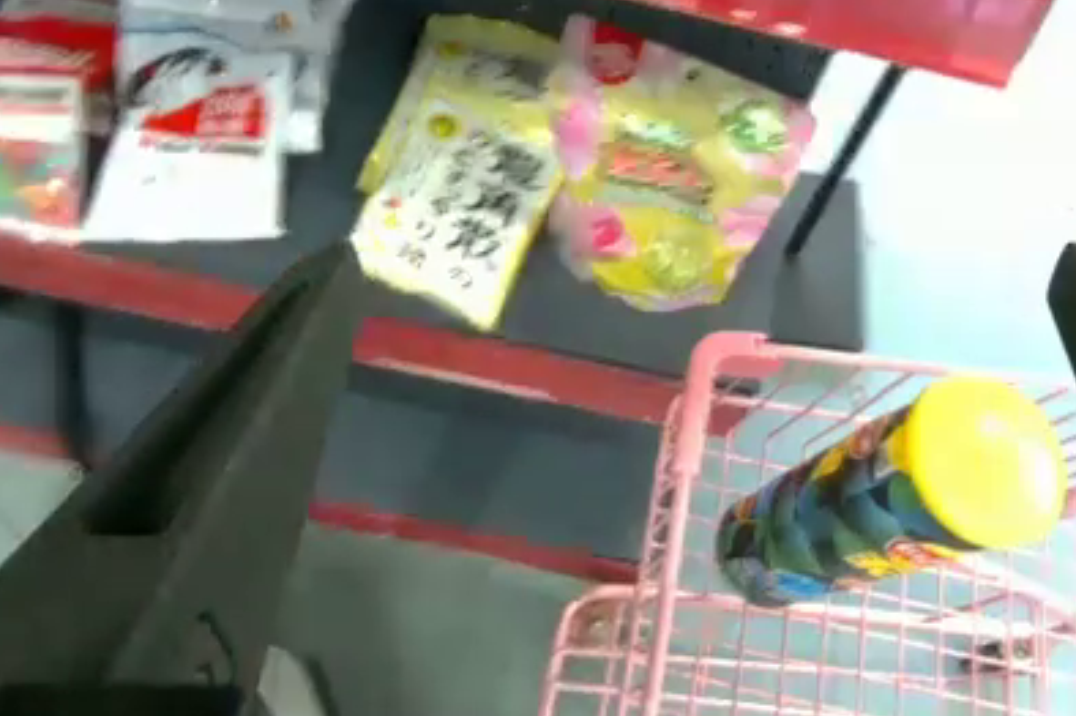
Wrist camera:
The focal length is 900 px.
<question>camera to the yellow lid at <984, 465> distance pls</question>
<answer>34.7 cm</answer>
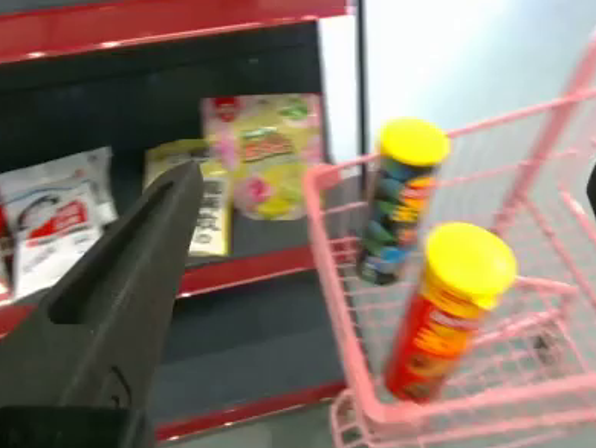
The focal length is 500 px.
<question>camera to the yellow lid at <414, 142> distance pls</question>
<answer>49.2 cm</answer>
